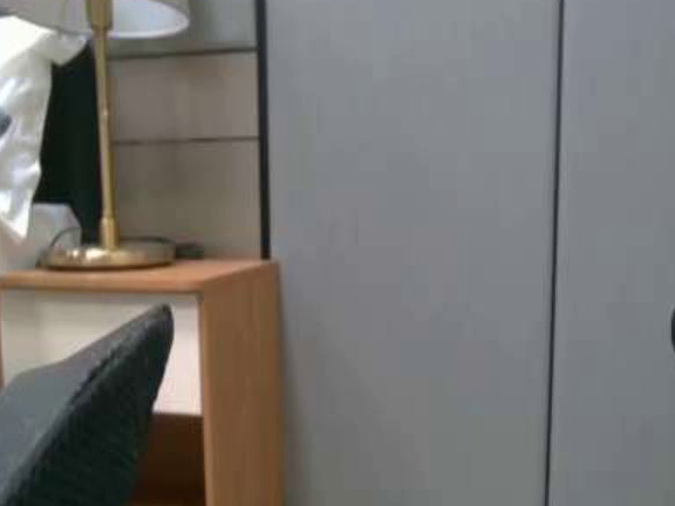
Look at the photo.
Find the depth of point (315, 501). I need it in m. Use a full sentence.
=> From where the picture was taken, point (315, 501) is about 1.175 m away.
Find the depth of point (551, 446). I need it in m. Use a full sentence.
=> From where the picture was taken, point (551, 446) is about 1.030 m away.
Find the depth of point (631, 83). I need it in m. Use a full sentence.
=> From where the picture was taken, point (631, 83) is about 0.940 m away.
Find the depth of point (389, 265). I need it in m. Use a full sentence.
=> From where the picture was taken, point (389, 265) is about 1.088 m away.
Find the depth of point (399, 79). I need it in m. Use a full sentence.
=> From where the picture was taken, point (399, 79) is about 1.051 m away.
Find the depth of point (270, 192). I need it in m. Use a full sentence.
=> From where the picture was taken, point (270, 192) is about 1.143 m away.
